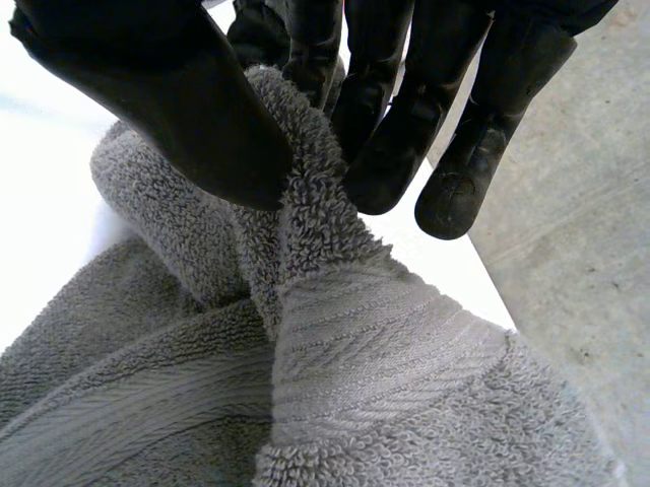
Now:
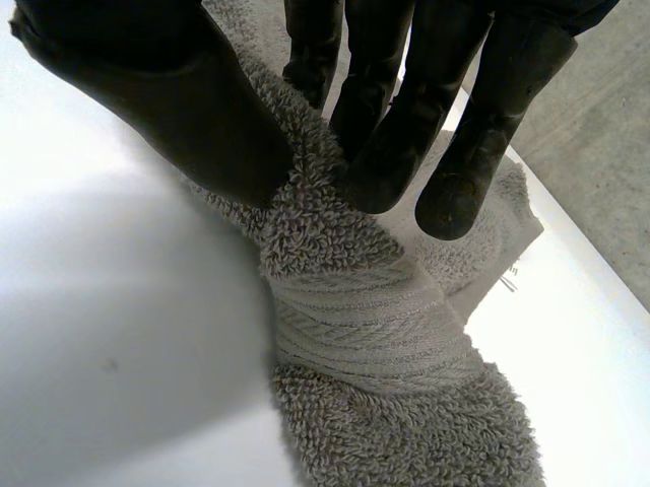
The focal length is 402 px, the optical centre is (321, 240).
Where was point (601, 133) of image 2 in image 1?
[548, 259]
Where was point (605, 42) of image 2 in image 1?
[558, 186]
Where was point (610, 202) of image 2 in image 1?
[548, 318]
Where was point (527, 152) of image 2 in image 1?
[490, 262]
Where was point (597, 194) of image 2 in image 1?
[539, 309]
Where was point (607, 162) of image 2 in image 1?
[549, 284]
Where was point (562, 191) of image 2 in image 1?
[512, 300]
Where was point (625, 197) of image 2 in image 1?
[559, 316]
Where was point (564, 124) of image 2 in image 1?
[521, 244]
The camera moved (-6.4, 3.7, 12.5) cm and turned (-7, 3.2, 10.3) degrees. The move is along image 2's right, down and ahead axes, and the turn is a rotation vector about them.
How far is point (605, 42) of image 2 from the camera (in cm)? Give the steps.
Same point in image 1: (558, 186)
Lens distortion: small
Corrected for the turn = (558, 186) rotated by (7, -3.2, -10.3) degrees = (518, 98)
Disparity in x = 518 − 605 = -87 px
Pixels from centre = 518 − 321 = 197 px
Depth = (focal length × move right − pixels from centre × move ahead) ÷ disparity = (402 × (-6.4) − 197 × 12.5) ÷ (-87) = (-2572.8 − 2462.5) ÷ (-87) = -5035.3 ÷ (-87) = 57.9 cm
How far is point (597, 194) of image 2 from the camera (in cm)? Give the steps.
Same point in image 1: (539, 309)
Lens distortion: small
Corrected for the turn = (539, 309) rotated by (7, -3.2, -10.3) degrees = (513, 222)
Disparity in x = 513 − 597 = -84 px
Pixels from centre = 513 − 321 = 192 px
Depth = (focal length × move right − pixels from centre × move ahead) ÷ disparity = (402 × (-6.4) − 192 × 12.5) ÷ (-84) = (-2572.8 − 2400) ÷ (-84) = -4972.8 ÷ (-84) = 59.2 cm
